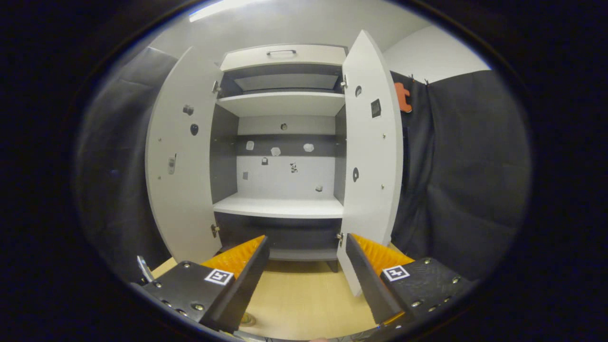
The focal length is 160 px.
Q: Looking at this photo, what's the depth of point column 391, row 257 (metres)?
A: about 0.088 m
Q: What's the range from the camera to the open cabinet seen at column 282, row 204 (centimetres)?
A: about 61.3 cm
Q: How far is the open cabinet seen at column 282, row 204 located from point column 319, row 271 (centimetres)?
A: about 37.8 cm
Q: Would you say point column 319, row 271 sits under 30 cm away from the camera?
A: nope
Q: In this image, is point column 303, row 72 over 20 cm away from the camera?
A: yep
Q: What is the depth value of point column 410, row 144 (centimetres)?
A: about 83.2 cm
